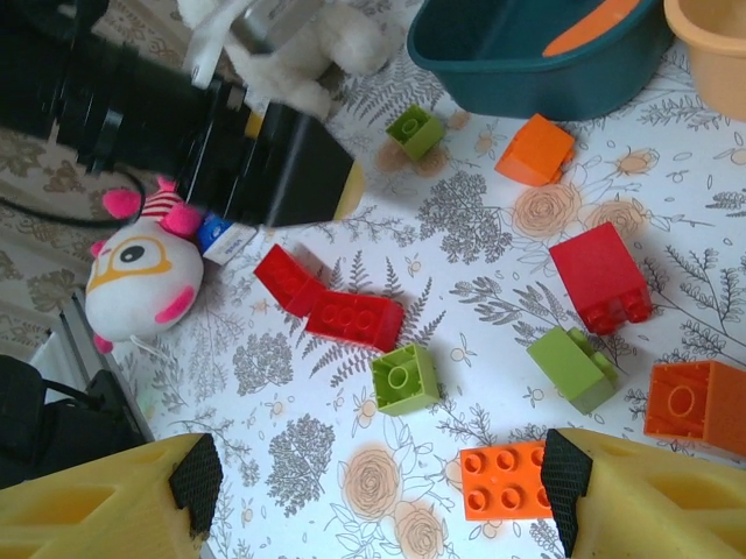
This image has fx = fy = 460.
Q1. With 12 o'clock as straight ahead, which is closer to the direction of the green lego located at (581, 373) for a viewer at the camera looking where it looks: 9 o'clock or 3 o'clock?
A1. 3 o'clock

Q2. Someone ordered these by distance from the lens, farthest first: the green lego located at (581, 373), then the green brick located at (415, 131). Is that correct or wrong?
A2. wrong

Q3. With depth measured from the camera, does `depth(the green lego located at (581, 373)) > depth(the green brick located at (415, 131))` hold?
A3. no

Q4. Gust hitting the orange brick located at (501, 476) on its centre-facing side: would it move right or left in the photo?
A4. right

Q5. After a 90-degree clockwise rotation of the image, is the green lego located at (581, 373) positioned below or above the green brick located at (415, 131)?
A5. below

